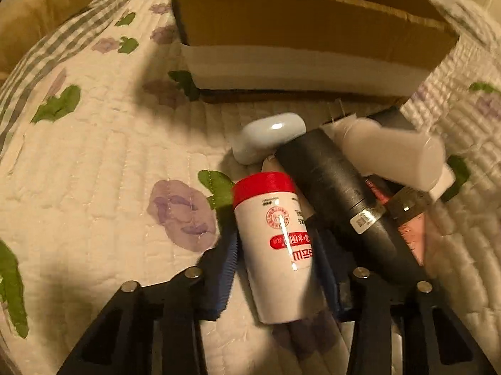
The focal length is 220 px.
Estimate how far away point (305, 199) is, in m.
0.129
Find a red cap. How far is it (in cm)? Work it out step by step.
Pixel: (261, 182)
Edges: (233, 193), (291, 179)
Span in the image = sqrt((291 - 233)**2 + (193 - 179)**2) = 60 px
Physical span ~ 3.1 cm
Distance from the camera = focal length * physical span / span in the image = 220 * 3.1 / 60 = 11.4 cm
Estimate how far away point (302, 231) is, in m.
0.102
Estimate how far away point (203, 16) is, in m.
0.098
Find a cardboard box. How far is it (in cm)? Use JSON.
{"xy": [313, 22], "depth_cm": 10.6}
